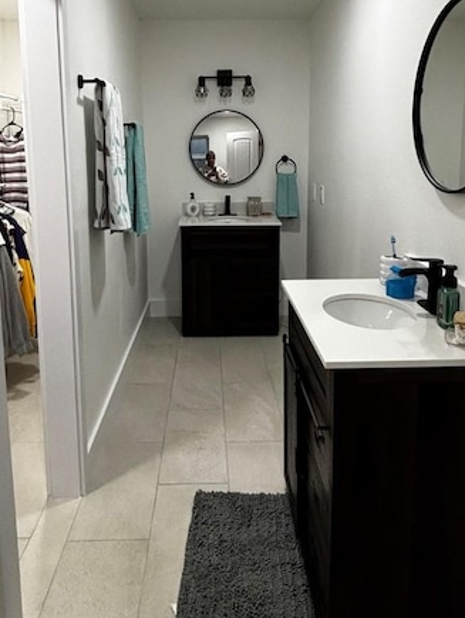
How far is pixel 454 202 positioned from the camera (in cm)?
166

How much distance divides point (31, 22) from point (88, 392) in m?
1.56

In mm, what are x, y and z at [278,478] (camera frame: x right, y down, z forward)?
(198, 714, 2367)

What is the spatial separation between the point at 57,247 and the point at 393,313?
1.31 meters

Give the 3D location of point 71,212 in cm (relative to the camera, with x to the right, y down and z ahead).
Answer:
(-65, -40, 189)

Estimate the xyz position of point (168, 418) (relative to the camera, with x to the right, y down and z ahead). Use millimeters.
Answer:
(-355, 553, 2799)

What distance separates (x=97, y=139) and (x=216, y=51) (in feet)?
6.65

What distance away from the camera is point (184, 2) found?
3.08 meters

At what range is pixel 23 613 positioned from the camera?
1.73 meters

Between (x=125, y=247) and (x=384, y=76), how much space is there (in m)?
1.90

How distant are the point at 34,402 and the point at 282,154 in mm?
2645

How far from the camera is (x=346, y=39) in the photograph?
268 cm

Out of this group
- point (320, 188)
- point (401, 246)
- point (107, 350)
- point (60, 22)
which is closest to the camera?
point (60, 22)

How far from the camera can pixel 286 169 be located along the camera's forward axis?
401 cm

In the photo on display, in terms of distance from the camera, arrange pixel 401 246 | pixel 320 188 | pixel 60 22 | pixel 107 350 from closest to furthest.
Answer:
pixel 60 22, pixel 401 246, pixel 107 350, pixel 320 188

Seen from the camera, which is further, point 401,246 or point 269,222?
point 269,222

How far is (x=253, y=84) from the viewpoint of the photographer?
12.3ft

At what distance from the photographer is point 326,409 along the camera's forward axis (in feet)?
4.77

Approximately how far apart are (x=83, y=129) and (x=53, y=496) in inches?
63.2

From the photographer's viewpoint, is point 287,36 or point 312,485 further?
point 287,36

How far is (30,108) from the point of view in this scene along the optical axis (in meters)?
1.73

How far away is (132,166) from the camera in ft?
9.60
